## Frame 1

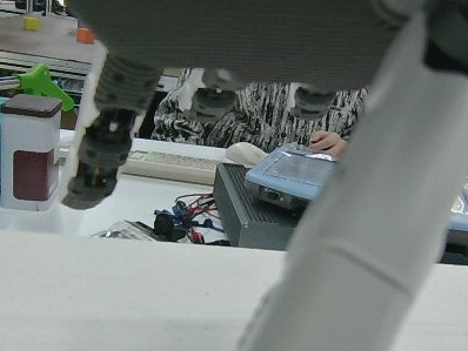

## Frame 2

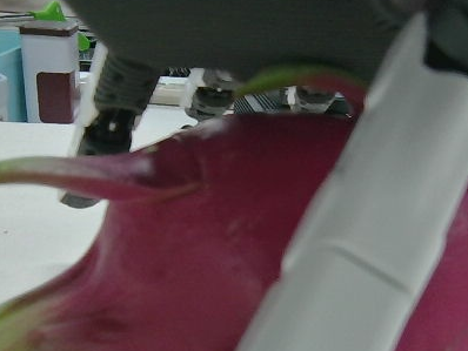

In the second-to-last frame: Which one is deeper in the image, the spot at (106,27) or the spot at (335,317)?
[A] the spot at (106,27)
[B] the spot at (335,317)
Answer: [A]
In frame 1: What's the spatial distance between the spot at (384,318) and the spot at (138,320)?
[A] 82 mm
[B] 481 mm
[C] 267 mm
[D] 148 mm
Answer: [C]
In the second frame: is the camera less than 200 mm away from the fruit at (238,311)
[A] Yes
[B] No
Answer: [A]
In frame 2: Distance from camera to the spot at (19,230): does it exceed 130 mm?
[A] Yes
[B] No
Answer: [A]
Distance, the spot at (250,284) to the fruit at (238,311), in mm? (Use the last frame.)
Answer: 6 mm
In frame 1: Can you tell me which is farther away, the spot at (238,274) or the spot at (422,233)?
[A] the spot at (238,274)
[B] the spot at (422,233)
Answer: [A]
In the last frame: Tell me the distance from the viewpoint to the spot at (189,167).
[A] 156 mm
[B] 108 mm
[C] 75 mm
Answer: [B]
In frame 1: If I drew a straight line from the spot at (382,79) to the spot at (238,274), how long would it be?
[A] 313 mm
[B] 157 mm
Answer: [A]
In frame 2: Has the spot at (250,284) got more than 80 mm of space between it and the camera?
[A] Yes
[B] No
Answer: [A]
